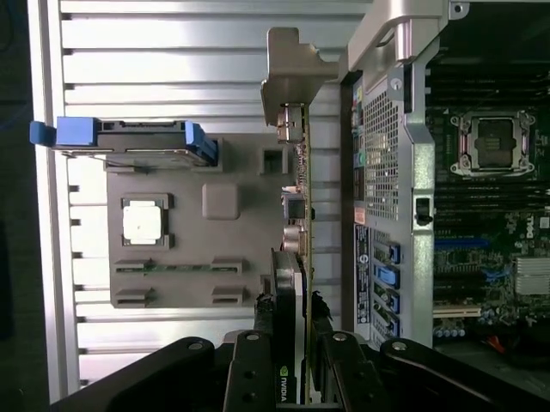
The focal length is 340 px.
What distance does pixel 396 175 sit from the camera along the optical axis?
270mm

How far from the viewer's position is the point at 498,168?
1.290ft

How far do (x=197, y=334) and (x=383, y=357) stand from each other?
13.97 inches

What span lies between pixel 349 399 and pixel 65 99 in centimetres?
45.0

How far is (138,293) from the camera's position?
0.384 metres

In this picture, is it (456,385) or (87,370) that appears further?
(87,370)

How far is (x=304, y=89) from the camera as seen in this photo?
126 mm

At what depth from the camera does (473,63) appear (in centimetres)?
38.4

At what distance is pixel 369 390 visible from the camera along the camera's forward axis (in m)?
0.078

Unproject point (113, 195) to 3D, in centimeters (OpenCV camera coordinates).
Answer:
(-18.7, -1.7, 39.2)

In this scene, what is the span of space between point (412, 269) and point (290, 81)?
0.597 feet

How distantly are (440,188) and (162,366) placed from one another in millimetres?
385

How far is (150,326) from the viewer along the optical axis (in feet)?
1.348

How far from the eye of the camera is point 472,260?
0.402 metres

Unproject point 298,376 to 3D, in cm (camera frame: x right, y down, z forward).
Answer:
(1.0, 6.5, 13.2)

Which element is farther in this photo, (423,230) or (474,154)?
(474,154)

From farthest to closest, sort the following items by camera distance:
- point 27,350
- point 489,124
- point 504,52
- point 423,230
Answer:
point 27,350
point 489,124
point 504,52
point 423,230

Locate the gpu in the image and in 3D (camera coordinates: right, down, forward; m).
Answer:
(302,215), at (0.012, 0.003, 0.145)
